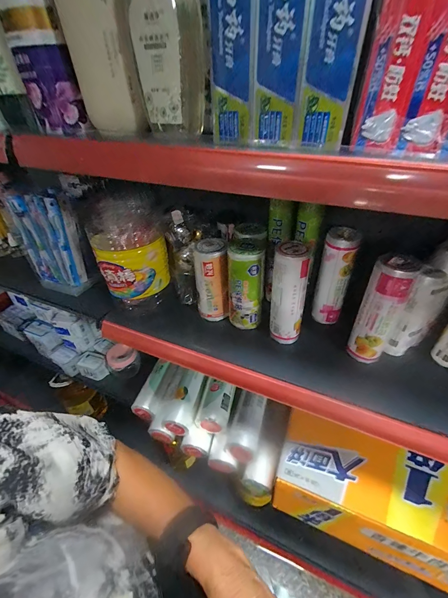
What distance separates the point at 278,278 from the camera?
1.498 feet

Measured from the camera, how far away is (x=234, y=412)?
0.733 metres

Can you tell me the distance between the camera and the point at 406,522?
19.35 inches

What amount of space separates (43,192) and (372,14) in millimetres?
729

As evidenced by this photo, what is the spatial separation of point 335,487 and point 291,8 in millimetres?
717

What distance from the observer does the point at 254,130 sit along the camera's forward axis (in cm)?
27.5

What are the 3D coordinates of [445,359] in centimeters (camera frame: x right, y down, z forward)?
(39.8, 10.8, 47.6)

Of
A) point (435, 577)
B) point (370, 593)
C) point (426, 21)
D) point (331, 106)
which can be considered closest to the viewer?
point (426, 21)

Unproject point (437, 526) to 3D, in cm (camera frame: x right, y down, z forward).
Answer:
(39.0, 41.4, 48.4)

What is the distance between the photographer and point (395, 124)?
0.745ft

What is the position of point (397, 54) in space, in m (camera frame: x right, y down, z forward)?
(0.133, -0.188, 0.204)

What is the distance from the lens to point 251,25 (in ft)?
0.755

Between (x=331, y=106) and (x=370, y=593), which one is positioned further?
(x=370, y=593)

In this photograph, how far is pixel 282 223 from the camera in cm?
52.8

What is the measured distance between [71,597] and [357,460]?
1.919 ft

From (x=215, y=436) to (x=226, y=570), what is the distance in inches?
20.08

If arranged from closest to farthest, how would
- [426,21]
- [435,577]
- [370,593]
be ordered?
[426,21], [435,577], [370,593]

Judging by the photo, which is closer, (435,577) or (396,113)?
(396,113)

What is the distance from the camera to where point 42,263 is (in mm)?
679

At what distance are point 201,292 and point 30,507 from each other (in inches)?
16.69

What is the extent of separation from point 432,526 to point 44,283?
101.4cm

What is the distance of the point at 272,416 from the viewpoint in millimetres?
750

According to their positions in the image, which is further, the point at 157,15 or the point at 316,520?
the point at 316,520
